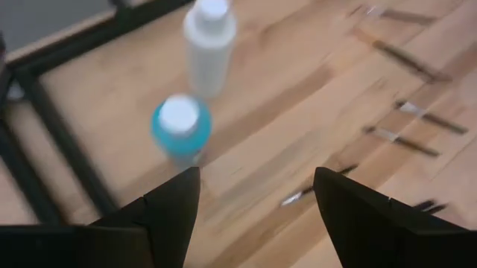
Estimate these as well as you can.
Pick the one closer to the gripper's fingertips: the white bottle at pixel [209, 21] or the small blue bottle at pixel [181, 126]? the small blue bottle
Left or right: which lateral move takes the gripper toward the white cap at pixel [179, 111]? left
If the robot picked up the white bottle at pixel [209, 21], which way would it have to carry it in the image to reach the white cap at pixel [179, 111], down or up? down
